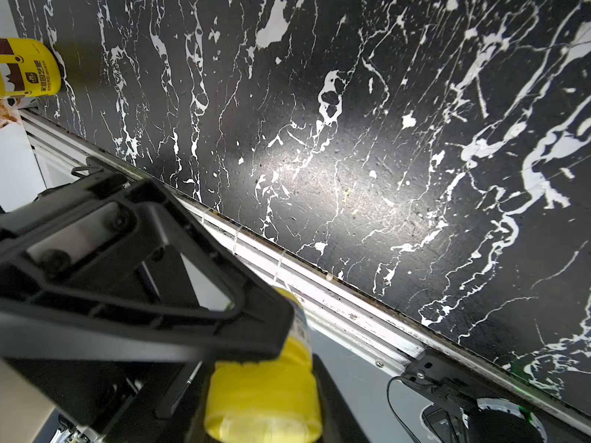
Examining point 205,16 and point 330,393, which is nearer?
point 330,393

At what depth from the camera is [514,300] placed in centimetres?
26.1

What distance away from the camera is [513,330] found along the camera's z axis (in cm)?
27.3

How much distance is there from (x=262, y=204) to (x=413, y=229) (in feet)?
0.561

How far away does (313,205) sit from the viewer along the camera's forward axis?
0.964ft

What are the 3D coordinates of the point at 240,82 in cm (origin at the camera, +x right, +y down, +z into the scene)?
(-6.1, -13.9, 26.3)

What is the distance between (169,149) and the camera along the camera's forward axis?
0.339 m

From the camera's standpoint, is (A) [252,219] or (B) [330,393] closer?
(B) [330,393]

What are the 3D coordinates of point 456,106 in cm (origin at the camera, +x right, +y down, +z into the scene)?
(12.4, -8.4, 21.3)

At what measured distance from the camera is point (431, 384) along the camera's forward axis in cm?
33.5

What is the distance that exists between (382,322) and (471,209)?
16.6cm

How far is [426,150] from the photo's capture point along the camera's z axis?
9.12 inches

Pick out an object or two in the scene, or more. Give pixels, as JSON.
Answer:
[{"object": "jar", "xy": [263, 399]}]

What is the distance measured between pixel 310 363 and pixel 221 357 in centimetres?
3.0

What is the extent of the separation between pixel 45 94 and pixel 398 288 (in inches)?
23.09

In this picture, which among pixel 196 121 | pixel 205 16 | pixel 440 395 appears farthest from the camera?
pixel 440 395

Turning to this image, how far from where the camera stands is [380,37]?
0.210m

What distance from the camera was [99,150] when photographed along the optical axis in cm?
40.2
